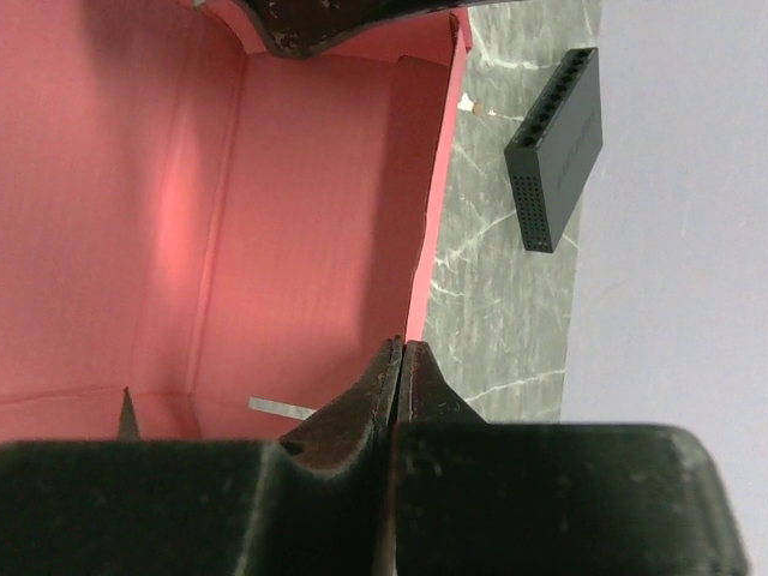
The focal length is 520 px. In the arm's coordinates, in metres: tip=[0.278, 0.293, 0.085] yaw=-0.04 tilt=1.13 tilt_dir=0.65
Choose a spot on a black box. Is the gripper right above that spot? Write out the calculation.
Black box: pixel (553, 149)
Where the gripper would land: (286, 321)
Gap right in the image ≈ 0.281 m
Gap up in the image ≈ 0.056 m
Image right, in the arm's axes = (cos(yaw), sin(yaw)) = (cos(-0.04), sin(-0.04)) = (0.999, -0.040)
Image up, in the arm's axes = (-sin(yaw), cos(yaw)) = (0.040, 0.999)
Move = gap right · image right + gap up · image up = 0.281 · (0.999, -0.040) + 0.056 · (0.040, 0.999) = (0.283, 0.045) m
New position = tip + move = (0.278, 0.293) + (0.283, 0.045) = (0.561, 0.338) m
Distance to move = √(0.283² + 0.045²) = 0.287 m
Lined up (within 0.02 m)? 0.287 ≥ 0.02, so no
